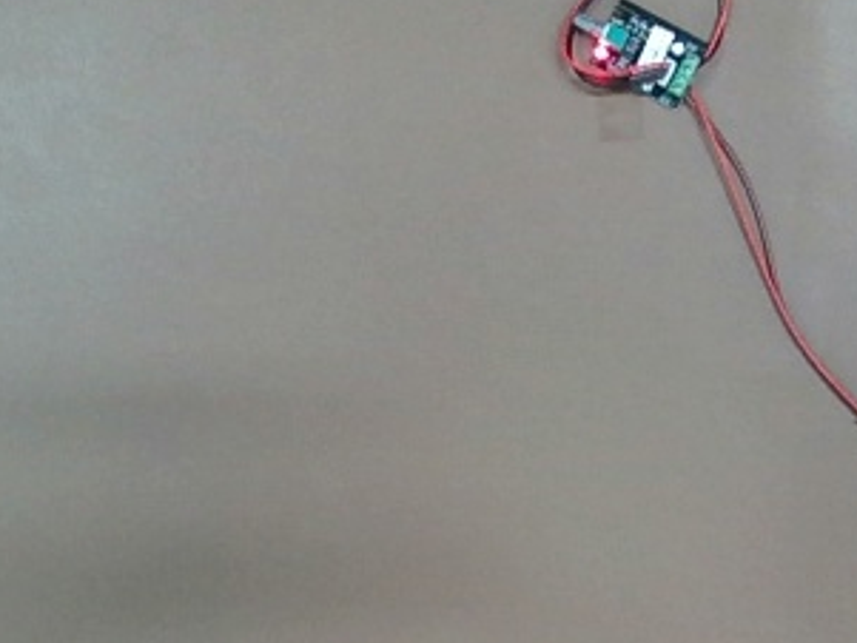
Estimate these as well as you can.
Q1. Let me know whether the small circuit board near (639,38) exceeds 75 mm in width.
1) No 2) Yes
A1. 1)

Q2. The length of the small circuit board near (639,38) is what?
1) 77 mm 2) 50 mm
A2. 2)

